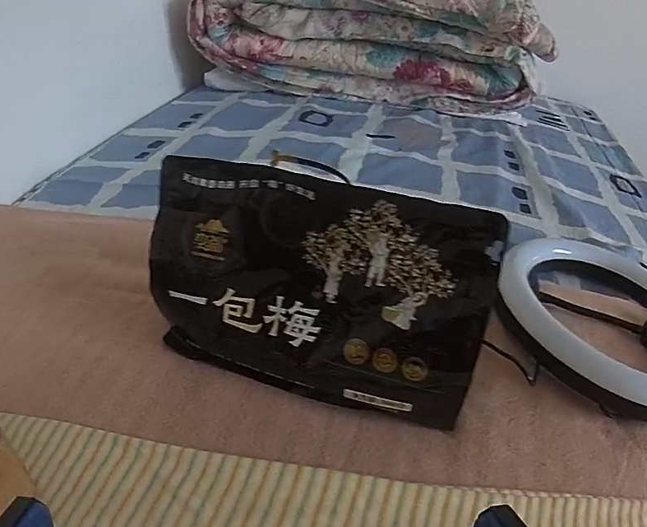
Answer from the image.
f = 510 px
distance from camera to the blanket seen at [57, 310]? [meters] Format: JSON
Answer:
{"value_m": 0.417}
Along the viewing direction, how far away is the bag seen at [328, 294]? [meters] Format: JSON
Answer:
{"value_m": 0.329}
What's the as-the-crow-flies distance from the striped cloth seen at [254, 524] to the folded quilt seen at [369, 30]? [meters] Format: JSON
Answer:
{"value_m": 0.944}
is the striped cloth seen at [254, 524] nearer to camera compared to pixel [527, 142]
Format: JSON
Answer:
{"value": true}
